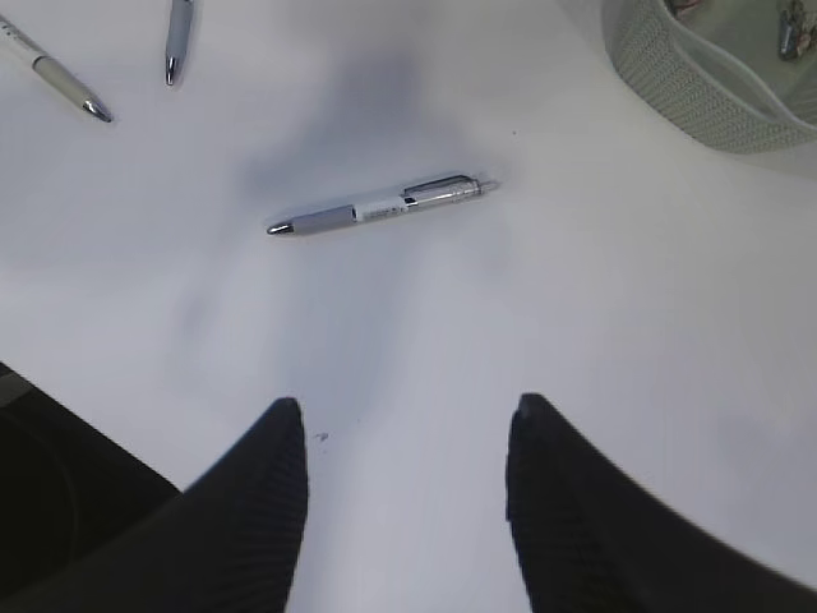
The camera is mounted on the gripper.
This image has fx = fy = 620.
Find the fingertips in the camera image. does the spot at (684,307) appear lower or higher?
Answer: Higher.
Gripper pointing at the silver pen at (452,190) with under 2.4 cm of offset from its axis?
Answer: No.
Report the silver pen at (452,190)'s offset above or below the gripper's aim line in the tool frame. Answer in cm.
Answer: down 3.9
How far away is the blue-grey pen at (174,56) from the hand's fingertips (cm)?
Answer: 35.1
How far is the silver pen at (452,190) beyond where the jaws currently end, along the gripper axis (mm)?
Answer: 289
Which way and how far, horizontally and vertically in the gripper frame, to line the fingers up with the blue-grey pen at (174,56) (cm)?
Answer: left 13.8, up 3.8
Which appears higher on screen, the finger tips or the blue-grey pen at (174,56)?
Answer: The blue-grey pen at (174,56).
